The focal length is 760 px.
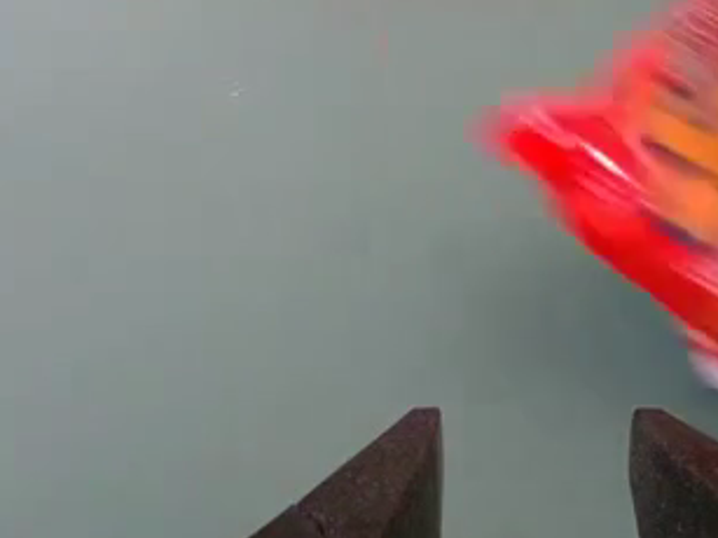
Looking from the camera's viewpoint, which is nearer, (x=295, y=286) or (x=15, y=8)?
(x=295, y=286)

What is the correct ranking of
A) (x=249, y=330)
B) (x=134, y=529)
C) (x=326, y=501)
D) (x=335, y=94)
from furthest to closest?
(x=335, y=94)
(x=249, y=330)
(x=134, y=529)
(x=326, y=501)

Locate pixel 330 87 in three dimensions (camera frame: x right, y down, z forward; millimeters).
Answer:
(-7, -53, 231)

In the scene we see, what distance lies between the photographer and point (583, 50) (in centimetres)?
24.6

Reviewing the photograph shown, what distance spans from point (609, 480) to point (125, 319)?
113mm

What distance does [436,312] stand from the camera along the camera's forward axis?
0.18m

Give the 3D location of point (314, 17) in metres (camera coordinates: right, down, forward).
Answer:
(-0.013, -0.080, 0.252)

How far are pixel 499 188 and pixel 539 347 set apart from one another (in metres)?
0.05

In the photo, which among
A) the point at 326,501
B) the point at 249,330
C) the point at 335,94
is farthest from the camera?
the point at 335,94

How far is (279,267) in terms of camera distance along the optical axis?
18.9cm

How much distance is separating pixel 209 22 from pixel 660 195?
16.6 centimetres

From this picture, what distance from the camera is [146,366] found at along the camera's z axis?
0.17 metres

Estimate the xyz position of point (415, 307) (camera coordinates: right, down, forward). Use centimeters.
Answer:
(1.4, 0.9, 18.2)

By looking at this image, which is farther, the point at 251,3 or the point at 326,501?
the point at 251,3

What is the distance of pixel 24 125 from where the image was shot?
0.22 meters

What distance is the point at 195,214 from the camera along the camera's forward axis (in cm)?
19.9

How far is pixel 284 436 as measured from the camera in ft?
0.53

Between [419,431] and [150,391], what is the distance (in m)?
0.09

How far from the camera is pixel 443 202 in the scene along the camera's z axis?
0.665 ft

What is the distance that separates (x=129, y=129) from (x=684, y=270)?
15.3cm

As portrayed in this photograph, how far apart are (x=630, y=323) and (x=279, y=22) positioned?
0.15m

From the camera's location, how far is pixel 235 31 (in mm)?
246

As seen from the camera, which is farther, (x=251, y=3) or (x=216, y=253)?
(x=251, y=3)
